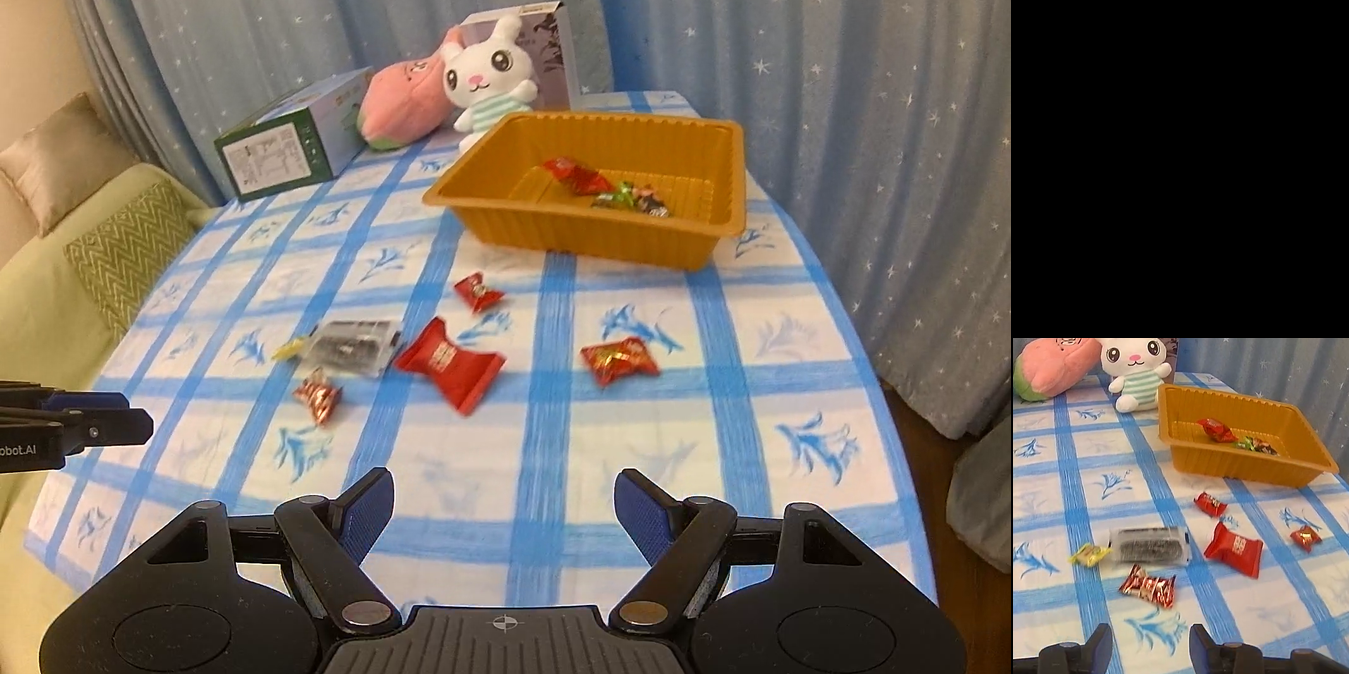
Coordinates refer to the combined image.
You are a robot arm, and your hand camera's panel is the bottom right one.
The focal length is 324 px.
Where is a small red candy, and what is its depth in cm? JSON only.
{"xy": [1209, 504], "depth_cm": 40.3}
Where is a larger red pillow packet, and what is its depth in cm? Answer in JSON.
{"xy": [1234, 548], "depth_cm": 34.3}
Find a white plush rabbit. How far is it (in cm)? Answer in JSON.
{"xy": [1136, 360], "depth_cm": 51.4}
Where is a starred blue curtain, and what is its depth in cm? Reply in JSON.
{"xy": [1333, 342], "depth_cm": 72.3}
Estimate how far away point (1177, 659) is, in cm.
28.0
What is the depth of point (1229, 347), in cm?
77.0
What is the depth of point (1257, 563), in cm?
35.3
